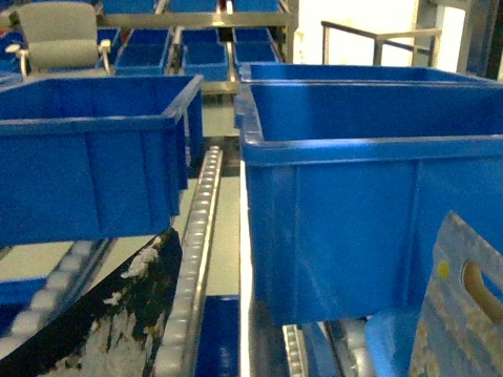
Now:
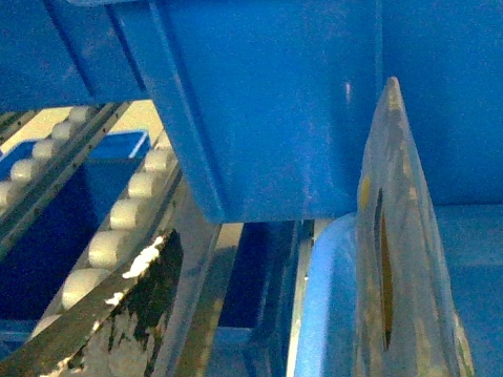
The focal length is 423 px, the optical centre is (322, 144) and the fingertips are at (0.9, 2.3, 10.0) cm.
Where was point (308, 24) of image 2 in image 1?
[376, 182]
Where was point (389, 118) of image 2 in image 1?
[460, 228]
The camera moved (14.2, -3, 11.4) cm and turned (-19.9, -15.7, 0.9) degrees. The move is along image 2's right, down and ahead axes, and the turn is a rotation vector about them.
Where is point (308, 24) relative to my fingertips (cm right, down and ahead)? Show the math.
Same point in image 1: (376, 182)
Lens distortion: small
Corrected for the turn = (376, 182) rotated by (19.9, 15.7, -0.9) degrees = (506, 27)
Shift in x = 506 - 308 = 198 px
Pixels from centre = 506 - 322 = 184 px
Depth = (focal length * move right - pixels from centre * move ahead) / shift = (423 * 14.2 - 184 * 11.4) / 198 = (6006.6 - 2097.6) / 198 = 3909 / 198 = 19.7 cm
Right of the camera = (x - centre x) * depth / focal length = (308 - 322) * 19.7 / 423 = -0.7 cm
Down from the camera = (y - centre y) * depth / focal length = (24 - 144) * 19.7 / 423 = -5.6 cm
Offset = (right, down, depth) - fingertips = (-0.7, -5.6, 19.7) - (0.9, 2.3, 10.0) = (-1.6, -7.9, 9.7) cm
Between the fingers? no
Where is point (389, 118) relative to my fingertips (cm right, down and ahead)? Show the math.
Same point in image 1: (460, 228)
Lens distortion: small
Corrected for the turn = (460, 228) rotated by (19.9, 15.7, -0.9) degrees = (604, 76)
Shift in x = 604 - 389 = 215 px
Pixels from centre = 604 - 322 = 282 px
Depth = (focal length * move right - pixels from centre * move ahead) / shift = (423 * 14.2 - 282 * 11.4) / 215 = (6006.6 - 3214.8) / 215 = 2791.8 / 215 = 13.0 cm
Right of the camera = (x - centre x) * depth / focal length = (389 - 322) * 13.0 / 423 = 2.1 cm
Down from the camera = (y - centre y) * depth / focal length = (118 - 144) * 13.0 / 423 = -0.8 cm
Offset = (right, down, depth) - fingertips = (2.1, -0.8, 13.0) - (0.9, 2.3, 10.0) = (1.2, -3.1, 3.0) cm
Between the fingers? no
